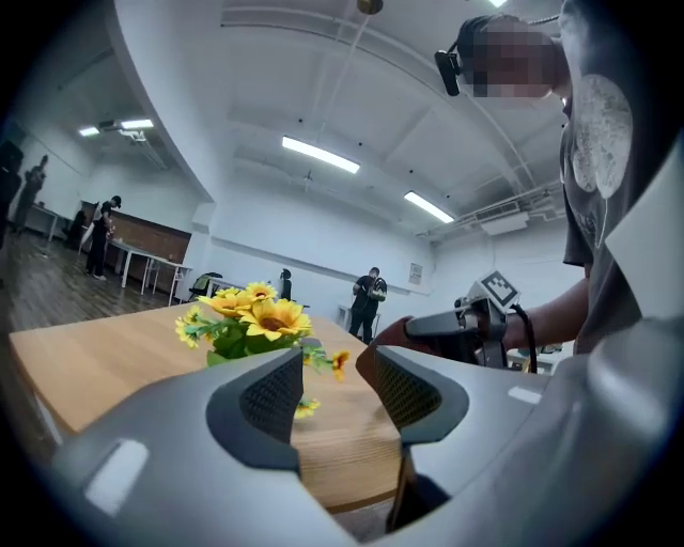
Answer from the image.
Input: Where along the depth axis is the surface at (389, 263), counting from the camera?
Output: Roughly 3.87 meters.
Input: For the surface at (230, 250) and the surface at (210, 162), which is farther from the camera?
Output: The surface at (230, 250), by depth.
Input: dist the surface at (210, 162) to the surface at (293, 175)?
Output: I get 1.54 meters.
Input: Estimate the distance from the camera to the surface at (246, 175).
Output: Its depth is about 2.89 meters.
